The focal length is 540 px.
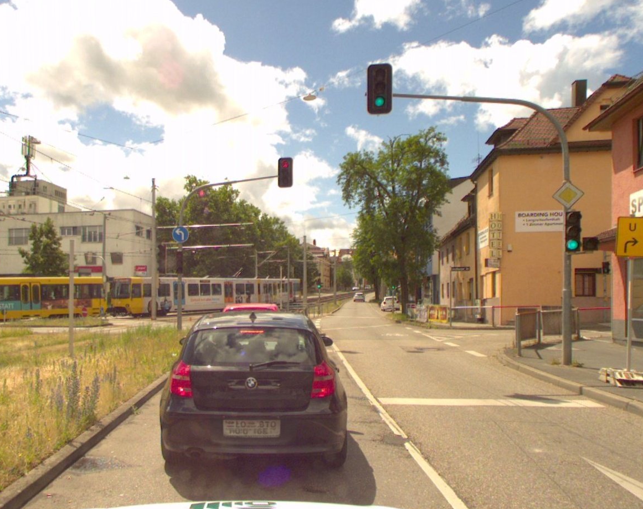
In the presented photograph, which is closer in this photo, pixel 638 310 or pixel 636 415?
pixel 636 415

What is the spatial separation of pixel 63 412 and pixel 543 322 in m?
15.0

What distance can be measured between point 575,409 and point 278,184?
13.0 meters

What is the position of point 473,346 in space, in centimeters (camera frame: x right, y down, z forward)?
(454, 288, 1780)

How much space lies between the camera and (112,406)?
21.2 ft

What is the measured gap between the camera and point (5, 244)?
221 feet

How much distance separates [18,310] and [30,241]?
35952mm

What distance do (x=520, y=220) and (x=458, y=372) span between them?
60.8 feet

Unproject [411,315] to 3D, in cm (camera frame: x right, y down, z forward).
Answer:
(499, 365, 3351)

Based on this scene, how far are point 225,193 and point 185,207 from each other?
6370 mm

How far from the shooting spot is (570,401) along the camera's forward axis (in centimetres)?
855

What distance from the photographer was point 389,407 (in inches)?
303

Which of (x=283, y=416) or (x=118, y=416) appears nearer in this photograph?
(x=283, y=416)

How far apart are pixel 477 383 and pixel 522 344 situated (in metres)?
7.08

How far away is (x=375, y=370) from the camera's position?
1176 centimetres

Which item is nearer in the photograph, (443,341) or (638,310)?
(638,310)

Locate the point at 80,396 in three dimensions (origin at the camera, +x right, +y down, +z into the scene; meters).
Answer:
(-2.94, 1.69, 6.01)

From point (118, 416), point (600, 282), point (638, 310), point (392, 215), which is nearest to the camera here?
point (118, 416)

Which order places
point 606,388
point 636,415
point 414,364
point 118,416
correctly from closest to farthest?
point 118,416
point 636,415
point 606,388
point 414,364

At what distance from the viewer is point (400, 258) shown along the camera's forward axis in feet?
126

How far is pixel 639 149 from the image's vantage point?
16096 millimetres

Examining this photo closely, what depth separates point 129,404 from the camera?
6.81 metres

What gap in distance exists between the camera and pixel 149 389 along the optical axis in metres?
8.08
